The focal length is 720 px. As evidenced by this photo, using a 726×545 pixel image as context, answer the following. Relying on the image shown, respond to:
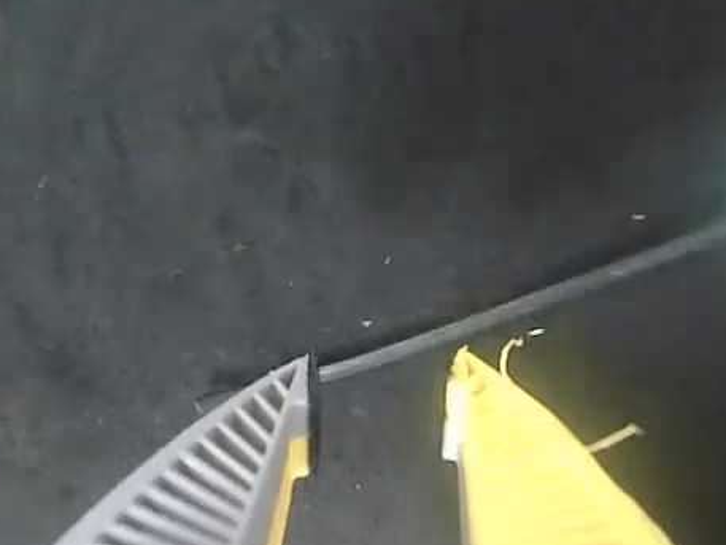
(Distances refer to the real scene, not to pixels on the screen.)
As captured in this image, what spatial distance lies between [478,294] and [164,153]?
0.252 feet

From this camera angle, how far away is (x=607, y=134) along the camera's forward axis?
0.504 feet

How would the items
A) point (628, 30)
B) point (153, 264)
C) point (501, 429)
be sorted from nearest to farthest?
point (501, 429)
point (628, 30)
point (153, 264)

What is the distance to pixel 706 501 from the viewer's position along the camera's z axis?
0.179 metres

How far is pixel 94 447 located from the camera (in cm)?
18.2

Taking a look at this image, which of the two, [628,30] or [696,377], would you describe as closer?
[628,30]

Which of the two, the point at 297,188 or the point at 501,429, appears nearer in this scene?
the point at 501,429

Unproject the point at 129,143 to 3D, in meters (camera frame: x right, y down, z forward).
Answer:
(-0.051, -0.028, 0.159)

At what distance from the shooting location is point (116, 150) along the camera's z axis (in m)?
0.160

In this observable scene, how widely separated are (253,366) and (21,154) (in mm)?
69

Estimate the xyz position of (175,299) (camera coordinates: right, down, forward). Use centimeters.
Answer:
(-4.3, 0.6, 16.9)

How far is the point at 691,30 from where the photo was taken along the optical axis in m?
0.147

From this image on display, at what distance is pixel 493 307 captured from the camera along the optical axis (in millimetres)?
166

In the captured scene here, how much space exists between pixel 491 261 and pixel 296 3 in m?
0.069

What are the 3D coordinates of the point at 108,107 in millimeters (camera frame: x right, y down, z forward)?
(-54, -35, 157)

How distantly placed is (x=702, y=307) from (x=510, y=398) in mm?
80

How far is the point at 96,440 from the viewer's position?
181mm

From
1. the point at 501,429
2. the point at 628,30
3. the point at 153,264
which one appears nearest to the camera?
the point at 501,429

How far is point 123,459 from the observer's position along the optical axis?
183 mm

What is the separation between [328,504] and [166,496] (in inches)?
3.81

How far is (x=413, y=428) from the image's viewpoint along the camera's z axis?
0.177m

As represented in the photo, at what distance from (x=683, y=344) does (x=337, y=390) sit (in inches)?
3.25

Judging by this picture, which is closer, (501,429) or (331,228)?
(501,429)
